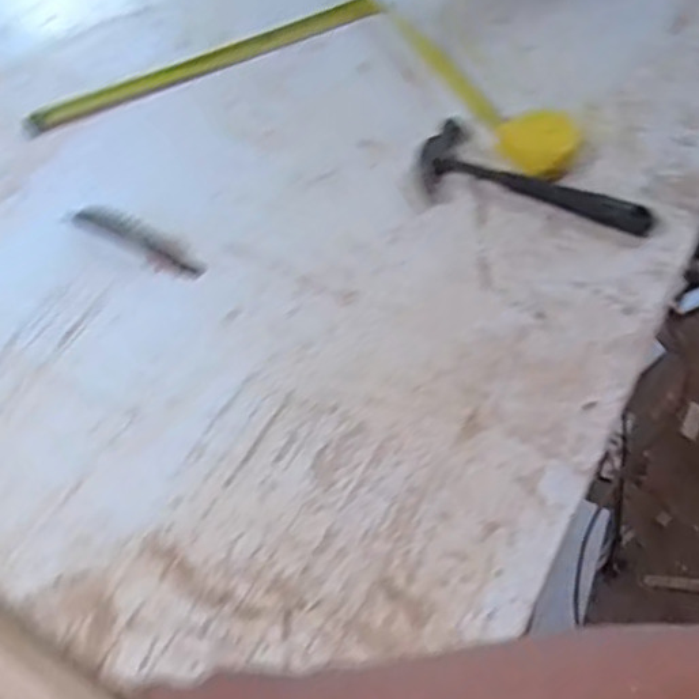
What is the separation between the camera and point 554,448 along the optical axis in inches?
26.79

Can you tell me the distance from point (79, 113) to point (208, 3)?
260mm

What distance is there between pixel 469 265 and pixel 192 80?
43.0 centimetres

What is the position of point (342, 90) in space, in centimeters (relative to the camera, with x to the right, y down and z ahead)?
(-0.9, -30.1, 94.5)

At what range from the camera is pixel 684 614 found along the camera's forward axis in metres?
1.354

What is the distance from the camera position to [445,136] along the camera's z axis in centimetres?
88.4

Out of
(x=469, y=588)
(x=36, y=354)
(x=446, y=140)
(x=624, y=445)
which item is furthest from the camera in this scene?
(x=624, y=445)

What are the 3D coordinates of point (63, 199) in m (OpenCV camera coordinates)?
(-0.299, -0.157, 0.853)

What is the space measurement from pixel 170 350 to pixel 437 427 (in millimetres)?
252

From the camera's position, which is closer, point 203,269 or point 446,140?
point 203,269

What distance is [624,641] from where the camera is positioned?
34.9 centimetres

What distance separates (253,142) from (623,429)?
0.963 meters

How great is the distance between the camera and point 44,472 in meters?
0.687

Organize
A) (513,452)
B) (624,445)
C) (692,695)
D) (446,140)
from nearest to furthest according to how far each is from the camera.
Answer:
1. (692,695)
2. (513,452)
3. (446,140)
4. (624,445)

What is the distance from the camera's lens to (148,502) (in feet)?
2.183

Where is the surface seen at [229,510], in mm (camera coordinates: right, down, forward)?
(-98, 131, 660)

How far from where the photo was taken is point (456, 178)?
2.821 feet

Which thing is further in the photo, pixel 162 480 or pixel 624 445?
pixel 624 445

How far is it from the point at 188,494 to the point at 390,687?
1.043 feet

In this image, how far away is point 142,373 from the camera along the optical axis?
73.0 cm

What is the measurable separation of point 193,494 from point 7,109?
21.96 inches

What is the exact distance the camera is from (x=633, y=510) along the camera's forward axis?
4.875 feet

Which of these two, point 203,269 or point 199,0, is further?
point 199,0
